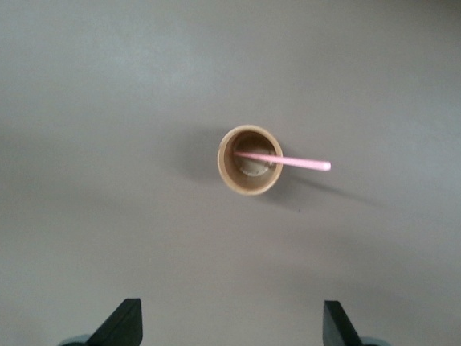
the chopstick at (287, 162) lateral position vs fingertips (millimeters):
right 47
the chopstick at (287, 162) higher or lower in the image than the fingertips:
higher
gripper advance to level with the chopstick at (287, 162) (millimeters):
190
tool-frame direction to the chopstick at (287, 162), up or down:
up
